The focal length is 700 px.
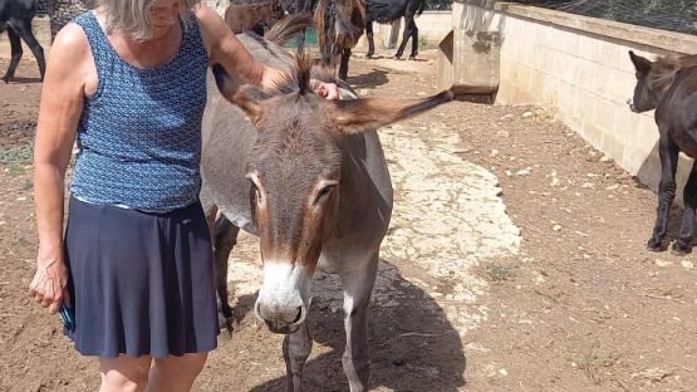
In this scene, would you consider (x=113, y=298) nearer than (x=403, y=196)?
Yes

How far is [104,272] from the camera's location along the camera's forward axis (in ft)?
7.43

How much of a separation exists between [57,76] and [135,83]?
0.23m

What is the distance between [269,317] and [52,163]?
2.74 feet

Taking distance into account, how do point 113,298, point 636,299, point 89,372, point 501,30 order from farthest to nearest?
point 501,30 > point 636,299 > point 89,372 > point 113,298

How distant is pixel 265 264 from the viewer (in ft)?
7.67

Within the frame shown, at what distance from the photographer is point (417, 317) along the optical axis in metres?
4.47

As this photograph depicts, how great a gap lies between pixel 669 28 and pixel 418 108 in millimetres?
6562

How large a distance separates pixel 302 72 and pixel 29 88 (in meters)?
10.7

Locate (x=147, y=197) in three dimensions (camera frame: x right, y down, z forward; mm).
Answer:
(-662, 6, 2295)

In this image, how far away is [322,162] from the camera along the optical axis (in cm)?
237

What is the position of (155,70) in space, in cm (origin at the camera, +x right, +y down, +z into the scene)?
(-62, -40, 222)

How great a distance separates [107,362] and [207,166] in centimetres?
162

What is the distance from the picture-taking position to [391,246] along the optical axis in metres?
5.43

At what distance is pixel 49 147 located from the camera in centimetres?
214

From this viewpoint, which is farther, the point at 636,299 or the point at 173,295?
the point at 636,299

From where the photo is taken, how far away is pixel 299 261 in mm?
2333

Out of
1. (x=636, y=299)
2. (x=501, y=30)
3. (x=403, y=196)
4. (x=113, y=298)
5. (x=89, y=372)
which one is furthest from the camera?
(x=501, y=30)

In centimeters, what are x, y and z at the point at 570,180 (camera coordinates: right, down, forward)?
(230, -16, 734)

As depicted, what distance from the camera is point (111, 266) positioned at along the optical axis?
2265 millimetres

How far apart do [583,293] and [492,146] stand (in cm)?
368

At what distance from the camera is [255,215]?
96.9 inches

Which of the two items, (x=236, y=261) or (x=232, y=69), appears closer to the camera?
(x=232, y=69)
